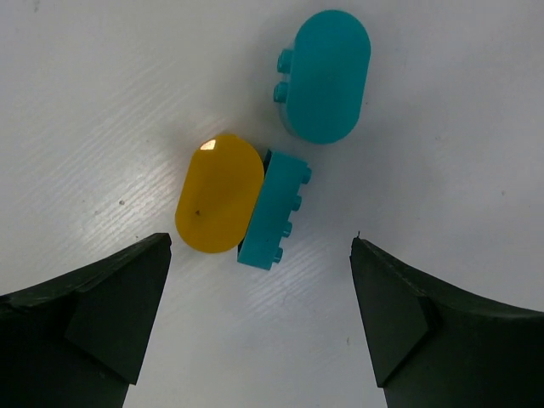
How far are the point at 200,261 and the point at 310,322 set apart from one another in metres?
0.087

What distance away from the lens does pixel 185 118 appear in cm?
19.1

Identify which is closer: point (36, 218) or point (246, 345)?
point (36, 218)

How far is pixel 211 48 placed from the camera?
7.22 inches

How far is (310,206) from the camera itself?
0.690 feet

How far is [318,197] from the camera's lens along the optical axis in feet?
0.687

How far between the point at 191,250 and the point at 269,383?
0.379 feet

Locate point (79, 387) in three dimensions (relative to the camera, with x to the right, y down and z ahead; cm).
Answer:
(-4.8, 4.5, 8.3)

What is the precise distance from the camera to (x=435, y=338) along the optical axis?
73mm

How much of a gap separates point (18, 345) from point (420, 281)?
0.094m

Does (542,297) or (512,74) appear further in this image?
(542,297)

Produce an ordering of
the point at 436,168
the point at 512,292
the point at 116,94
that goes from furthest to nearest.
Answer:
1. the point at 512,292
2. the point at 436,168
3. the point at 116,94

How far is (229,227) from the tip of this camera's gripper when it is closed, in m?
0.033

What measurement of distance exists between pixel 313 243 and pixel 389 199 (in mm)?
57

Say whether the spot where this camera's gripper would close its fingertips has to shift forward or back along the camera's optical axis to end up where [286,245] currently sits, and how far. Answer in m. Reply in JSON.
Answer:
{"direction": "forward", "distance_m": 0.065}

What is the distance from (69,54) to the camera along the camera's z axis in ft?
0.584

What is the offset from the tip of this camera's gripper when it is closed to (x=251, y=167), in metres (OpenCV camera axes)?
(-0.005, -0.037, 0.021)

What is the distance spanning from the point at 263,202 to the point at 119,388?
0.339ft

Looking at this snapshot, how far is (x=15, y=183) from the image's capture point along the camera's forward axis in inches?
7.52

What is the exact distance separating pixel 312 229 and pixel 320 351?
9.2cm

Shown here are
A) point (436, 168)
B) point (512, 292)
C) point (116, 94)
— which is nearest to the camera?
point (116, 94)

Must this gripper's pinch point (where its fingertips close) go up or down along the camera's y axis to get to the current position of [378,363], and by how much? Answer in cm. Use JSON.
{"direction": "down", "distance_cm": 3.5}

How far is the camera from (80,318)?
0.082m

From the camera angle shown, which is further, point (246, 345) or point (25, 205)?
point (246, 345)

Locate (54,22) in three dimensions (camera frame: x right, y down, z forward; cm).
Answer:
(-11.4, -9.7, 17.4)

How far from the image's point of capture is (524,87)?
0.204 metres

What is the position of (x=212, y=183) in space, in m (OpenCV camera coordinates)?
(-0.030, -0.012, 0.170)
